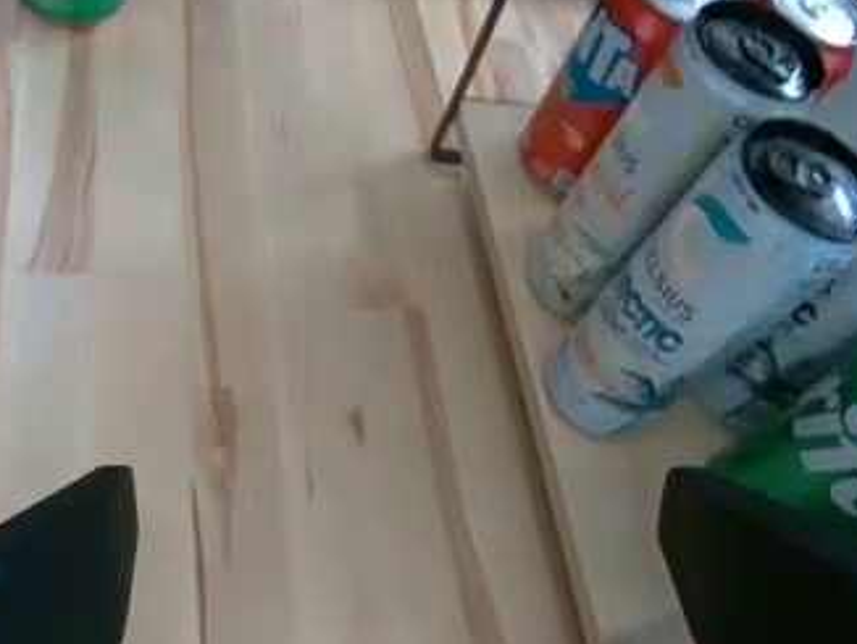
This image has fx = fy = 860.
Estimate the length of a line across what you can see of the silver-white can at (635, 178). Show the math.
Physical span ≈ 15.5 cm
Edge pixels: (532, 282), (791, 23)
Span in pixels = √((791 − 532)² + (282 − 23)²) = 366 px
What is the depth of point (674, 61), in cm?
32.2
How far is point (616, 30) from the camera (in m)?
0.394
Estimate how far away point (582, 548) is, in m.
0.372
